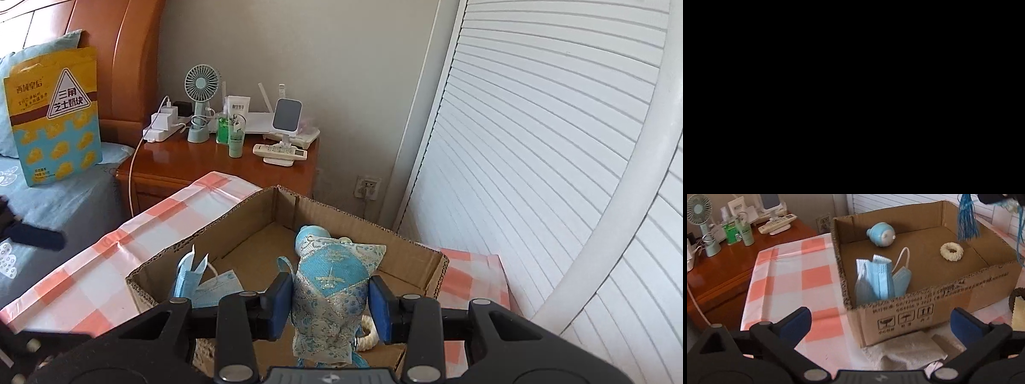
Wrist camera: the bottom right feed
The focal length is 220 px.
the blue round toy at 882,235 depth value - 41 cm.
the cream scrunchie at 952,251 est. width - 4 cm.
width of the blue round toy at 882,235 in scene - 5 cm.
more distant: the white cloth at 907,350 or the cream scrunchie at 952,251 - The cream scrunchie.
